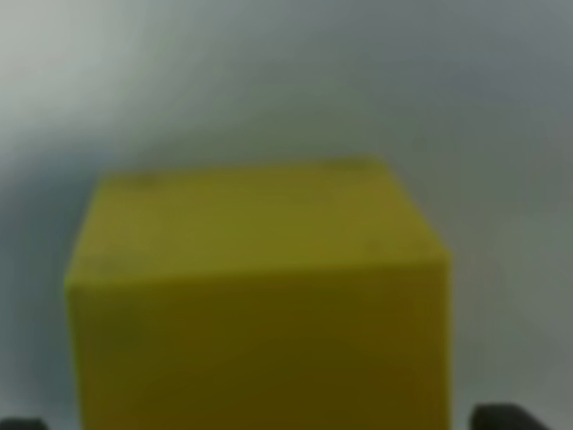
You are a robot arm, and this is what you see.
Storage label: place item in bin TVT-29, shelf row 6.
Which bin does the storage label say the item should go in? TVT-29
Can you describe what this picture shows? A blurry close-up of a plain yellow block on a grey surface, with dark gripper tips at the bottom corners.
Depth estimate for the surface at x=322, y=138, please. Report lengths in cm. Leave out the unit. 13.4
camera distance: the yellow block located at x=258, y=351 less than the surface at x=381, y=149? yes
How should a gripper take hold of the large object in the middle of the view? Squeeze it evenly on two opposite sides
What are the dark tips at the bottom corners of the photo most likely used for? Gripping and picking up objects
